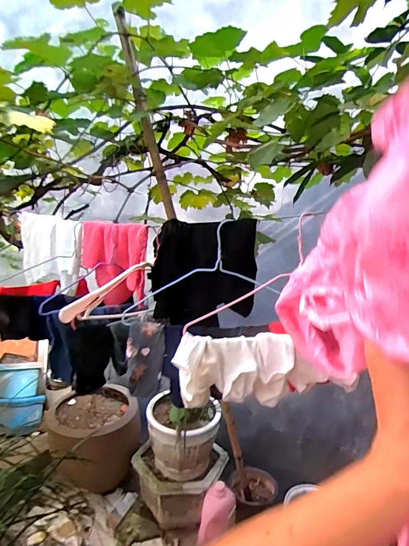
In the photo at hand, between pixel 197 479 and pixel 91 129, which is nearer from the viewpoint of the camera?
pixel 91 129

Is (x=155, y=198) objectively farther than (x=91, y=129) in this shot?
Yes

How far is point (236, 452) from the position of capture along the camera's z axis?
1.654 metres

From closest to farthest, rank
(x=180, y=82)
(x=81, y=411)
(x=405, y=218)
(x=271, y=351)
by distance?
(x=405, y=218), (x=271, y=351), (x=180, y=82), (x=81, y=411)

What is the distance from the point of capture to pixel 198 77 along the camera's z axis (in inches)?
42.33

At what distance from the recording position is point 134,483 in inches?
77.80

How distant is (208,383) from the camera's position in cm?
55.8

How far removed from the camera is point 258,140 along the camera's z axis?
1247 millimetres

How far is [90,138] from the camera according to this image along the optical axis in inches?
55.77

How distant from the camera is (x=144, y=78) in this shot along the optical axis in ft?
4.171

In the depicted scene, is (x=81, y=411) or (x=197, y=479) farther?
(x=81, y=411)

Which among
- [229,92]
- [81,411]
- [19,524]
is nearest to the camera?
[19,524]

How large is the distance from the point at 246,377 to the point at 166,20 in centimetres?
215.8

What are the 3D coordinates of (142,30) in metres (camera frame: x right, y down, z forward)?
(-0.205, -0.796, 1.181)

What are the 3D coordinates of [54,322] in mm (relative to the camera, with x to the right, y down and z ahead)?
(-278, 92, 667)

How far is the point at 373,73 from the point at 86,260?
0.924 metres

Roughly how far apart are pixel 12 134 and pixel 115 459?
5.042 ft

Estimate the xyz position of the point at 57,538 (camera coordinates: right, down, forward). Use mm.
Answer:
(-656, 1188, 1607)

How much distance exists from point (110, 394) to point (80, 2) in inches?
74.24

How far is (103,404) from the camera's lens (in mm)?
2063

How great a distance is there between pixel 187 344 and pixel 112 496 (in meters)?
1.838

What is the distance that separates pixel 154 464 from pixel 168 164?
145.4 centimetres

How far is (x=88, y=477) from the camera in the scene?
1597 millimetres
